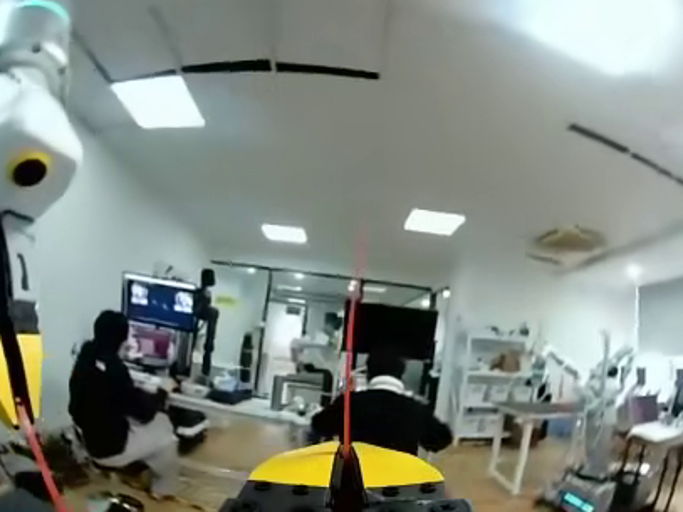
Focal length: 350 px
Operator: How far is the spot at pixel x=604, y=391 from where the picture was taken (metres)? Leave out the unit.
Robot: 2.1
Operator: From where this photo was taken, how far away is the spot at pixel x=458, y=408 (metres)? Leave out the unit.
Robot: 4.1
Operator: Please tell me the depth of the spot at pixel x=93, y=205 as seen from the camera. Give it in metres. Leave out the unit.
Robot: 2.6
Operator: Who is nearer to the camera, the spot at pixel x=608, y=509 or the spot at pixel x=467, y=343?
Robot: spot at pixel x=608, y=509
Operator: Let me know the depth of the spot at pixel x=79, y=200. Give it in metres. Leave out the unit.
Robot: 2.4
